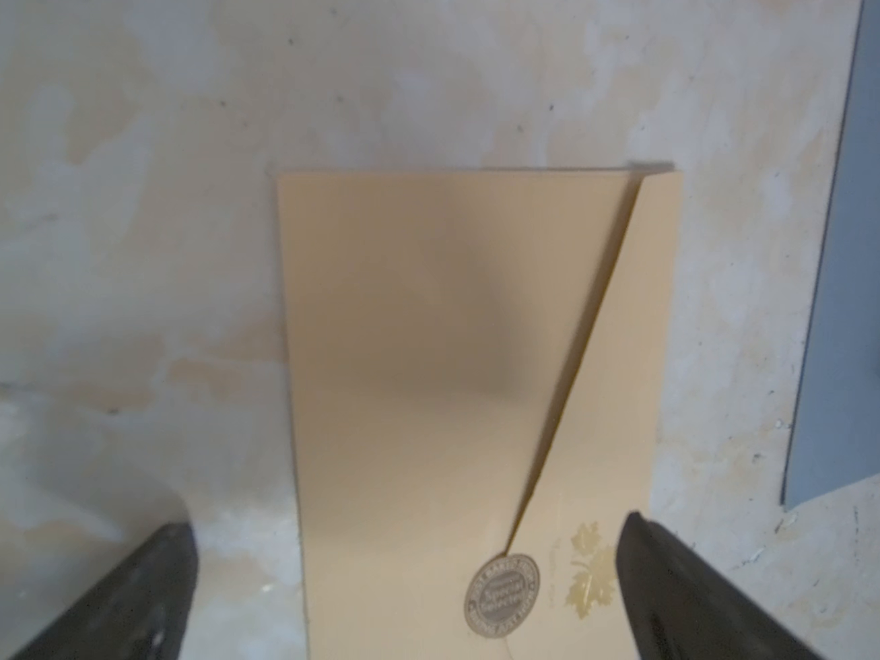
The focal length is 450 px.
Is the gold maple leaf closer to the image's left edge than to its right edge?
no
Measured horizontally, which side edge of the photo is a longer distance from the gold maple leaf: left or right?
left
If the photo were read like a map with north at the top, which of the envelope or the gold maple leaf would be further south?
the gold maple leaf
